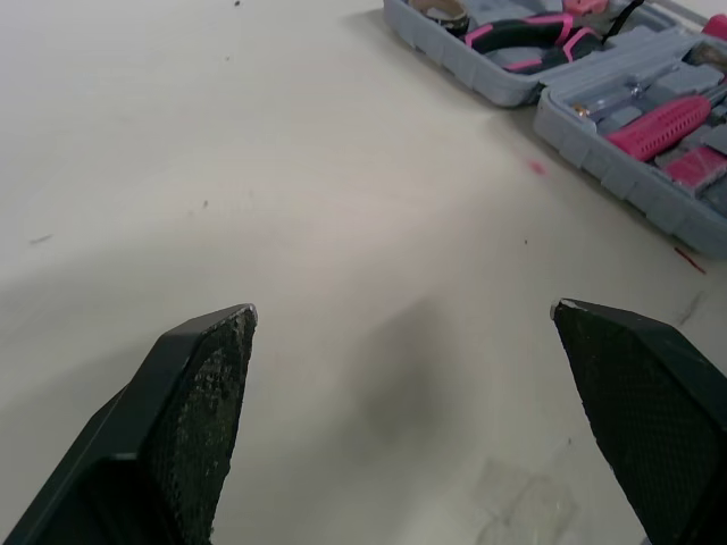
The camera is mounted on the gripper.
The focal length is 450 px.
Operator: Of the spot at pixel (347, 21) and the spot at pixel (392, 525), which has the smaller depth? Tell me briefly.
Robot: The spot at pixel (392, 525), I think.
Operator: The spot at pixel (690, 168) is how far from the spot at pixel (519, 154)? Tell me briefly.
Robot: Roughly 7.7 centimetres in a straight line.
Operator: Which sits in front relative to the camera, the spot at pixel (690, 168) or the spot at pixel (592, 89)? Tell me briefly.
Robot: Going with the spot at pixel (690, 168).
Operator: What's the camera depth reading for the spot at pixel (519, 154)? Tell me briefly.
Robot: Roughly 22.4 centimetres.
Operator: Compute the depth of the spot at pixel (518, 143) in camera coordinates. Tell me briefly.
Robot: Estimated at 22.9 centimetres.
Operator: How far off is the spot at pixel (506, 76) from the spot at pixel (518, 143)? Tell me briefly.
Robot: Straight line: 3.4 centimetres.
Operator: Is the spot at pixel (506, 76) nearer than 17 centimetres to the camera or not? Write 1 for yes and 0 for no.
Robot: 0
